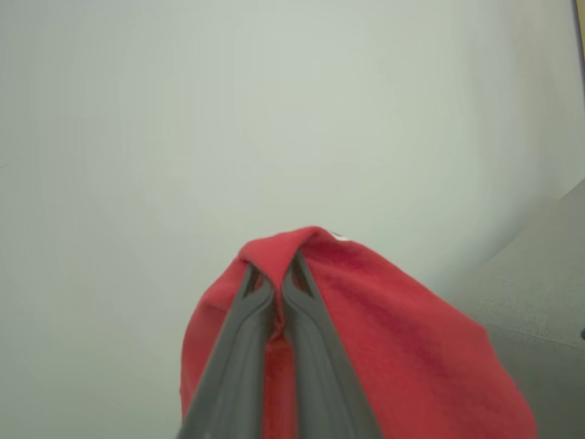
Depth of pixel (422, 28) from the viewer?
33.5 inches
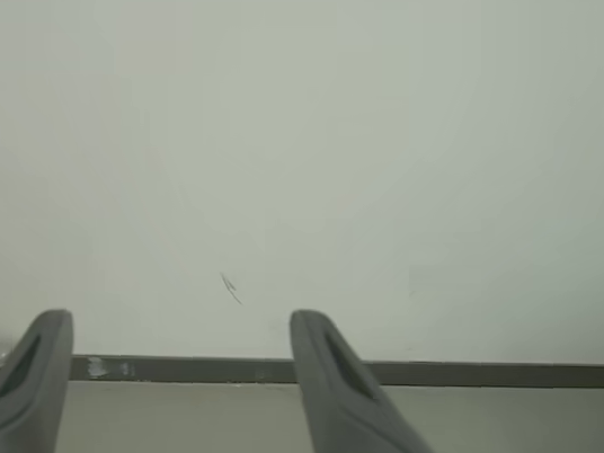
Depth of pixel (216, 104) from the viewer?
26.9 inches
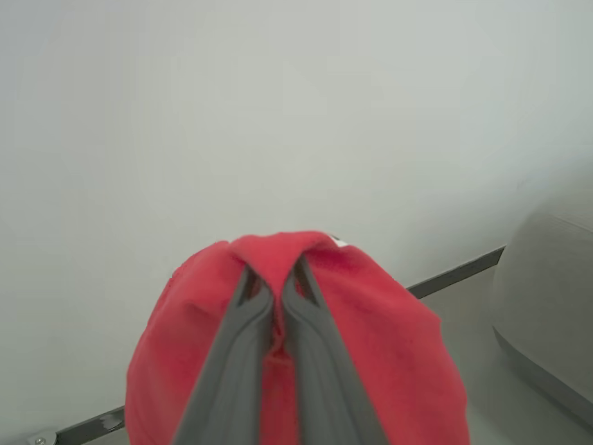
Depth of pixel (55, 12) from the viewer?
15.1 inches
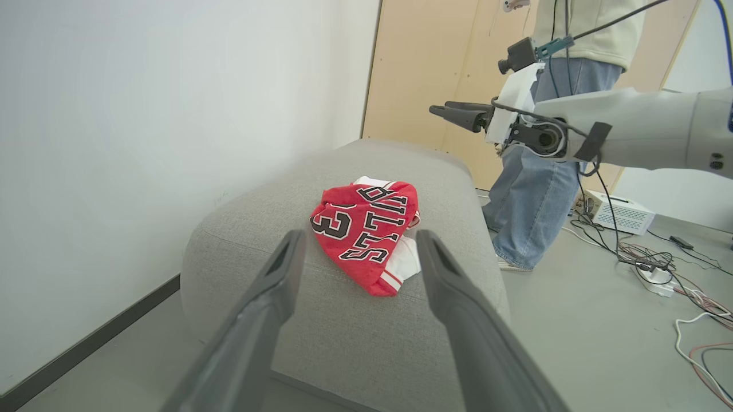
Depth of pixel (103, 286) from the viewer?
21.7 inches
